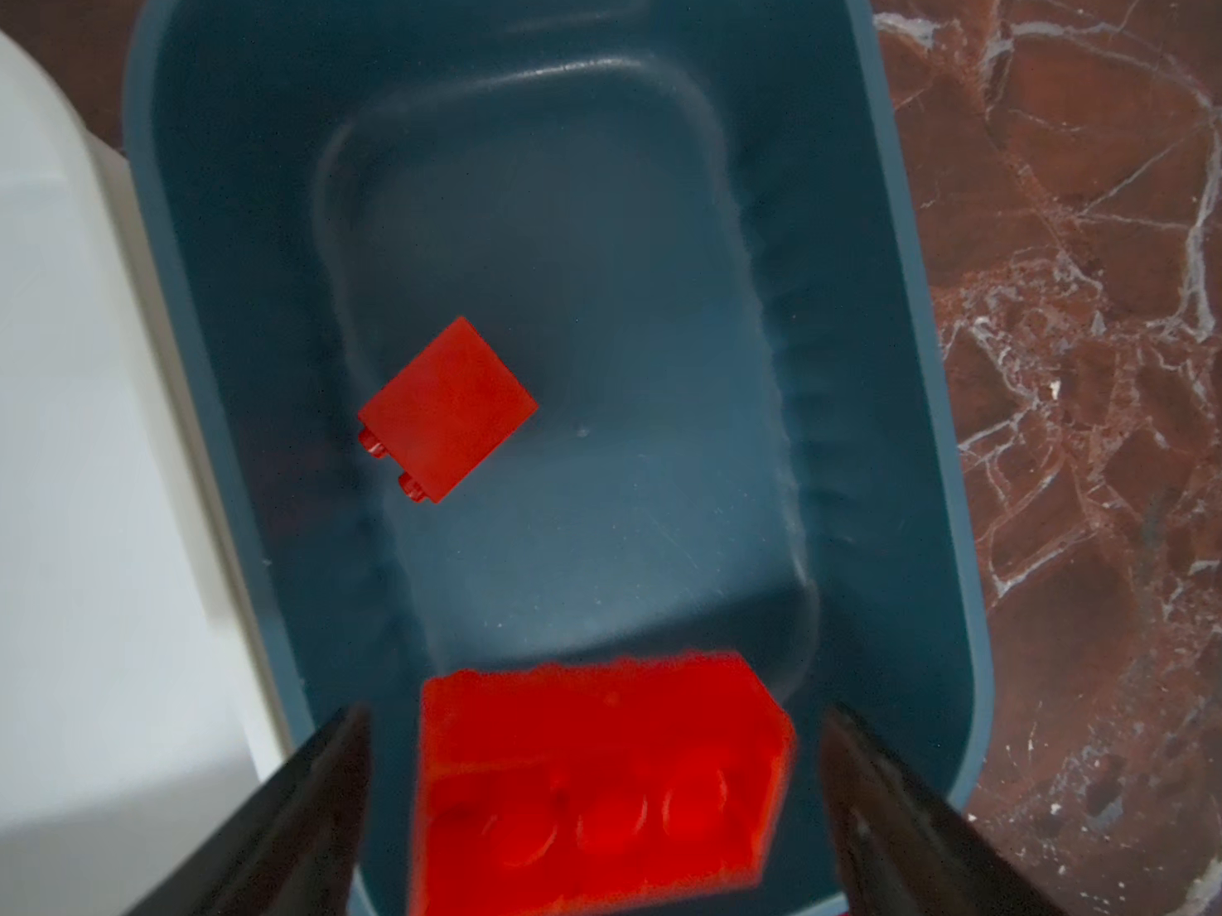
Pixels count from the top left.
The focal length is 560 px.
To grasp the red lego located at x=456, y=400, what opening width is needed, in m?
0.04 m
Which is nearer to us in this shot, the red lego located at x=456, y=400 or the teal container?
The red lego
